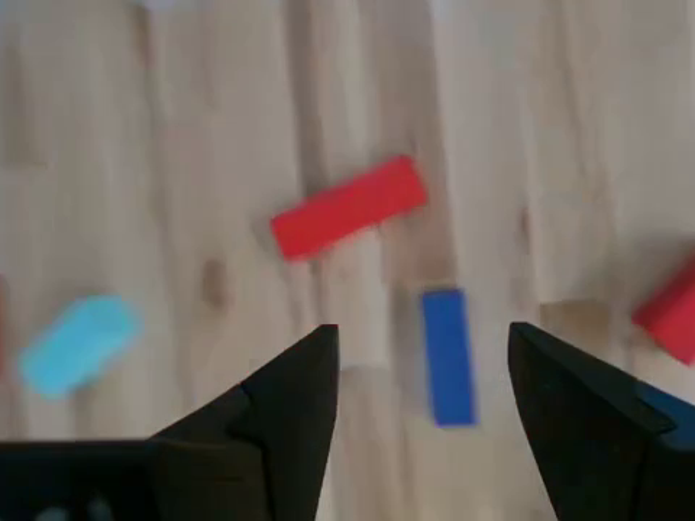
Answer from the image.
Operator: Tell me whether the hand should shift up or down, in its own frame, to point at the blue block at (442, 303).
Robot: Down
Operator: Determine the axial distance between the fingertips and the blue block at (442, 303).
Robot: Roughly 14.2 cm
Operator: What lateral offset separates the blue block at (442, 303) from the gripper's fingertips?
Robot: Right: 2.1 cm
